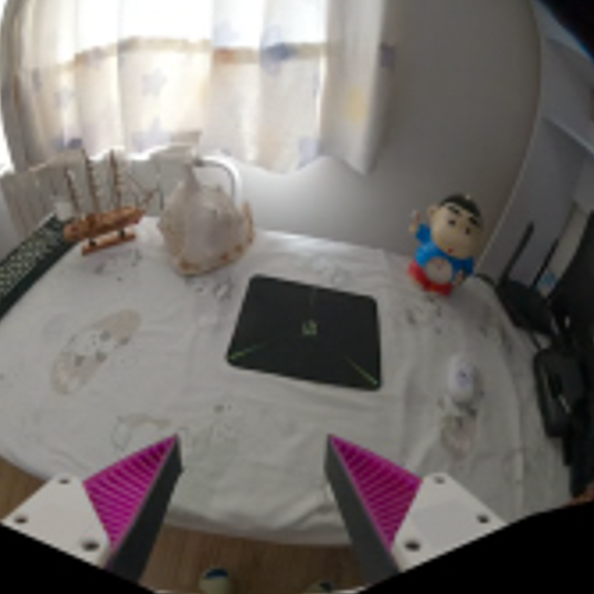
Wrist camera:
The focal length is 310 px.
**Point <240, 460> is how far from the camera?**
About 0.361 m.

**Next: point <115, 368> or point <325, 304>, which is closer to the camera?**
It looks like point <115, 368> is nearer.

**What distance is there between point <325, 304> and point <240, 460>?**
roughly 0.322 m

